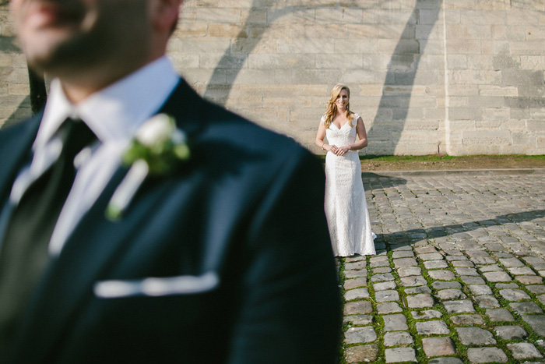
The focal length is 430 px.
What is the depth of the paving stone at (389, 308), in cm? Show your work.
Endpoints: (377, 311), (401, 308)
Actual span ≈ 21.7 cm
Span in pixels = √((401 − 377)² + (311 − 308)²) = 24 px
Depth = focal length × actual span ÷ span in pixels = 430 × 21.7 ÷ 24 = 388.8 cm
